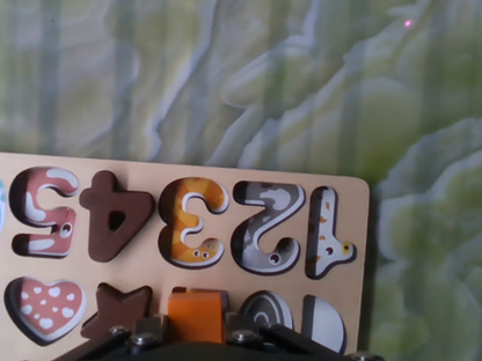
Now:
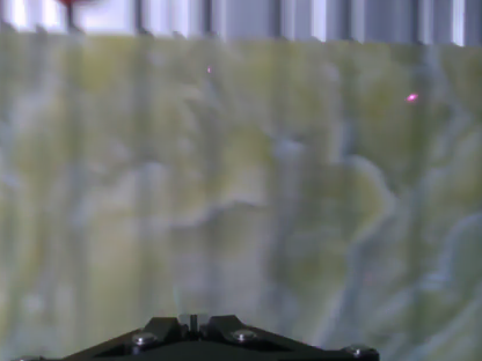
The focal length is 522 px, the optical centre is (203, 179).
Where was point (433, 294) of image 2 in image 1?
[296, 60]
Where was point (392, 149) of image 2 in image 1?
out of view
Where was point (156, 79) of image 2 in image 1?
out of view
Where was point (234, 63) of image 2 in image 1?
out of view
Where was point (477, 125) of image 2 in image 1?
out of view
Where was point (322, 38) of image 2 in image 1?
out of view
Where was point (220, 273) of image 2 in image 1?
[57, 28]
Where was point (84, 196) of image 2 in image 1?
out of view
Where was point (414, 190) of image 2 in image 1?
out of view
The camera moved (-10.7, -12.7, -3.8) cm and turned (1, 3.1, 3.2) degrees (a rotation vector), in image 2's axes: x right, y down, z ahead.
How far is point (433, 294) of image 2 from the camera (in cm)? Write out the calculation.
In image 1: (296, 60)
Lens distortion: small
Corrected for the turn = (296, 60) rotated by (-1, -3.1, -3.2) degrees = (260, 66)
Parallax in y = 66 − 294 = -228 px
Pixels from centre = 66 − 179 = -113 px
Depth = (focal length × move down − pixels from centre × move ahead) / parallax = (522 × (-12.7) − (-113) × (-3.8)) / (-228) = (-6629.4 − 429.4) / (-228) = -7058.8 / (-228) = 31.0 cm
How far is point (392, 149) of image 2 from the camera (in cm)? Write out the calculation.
In image 1: out of view, so can't triangulate
Depth by eye ≈ 30.7 cm
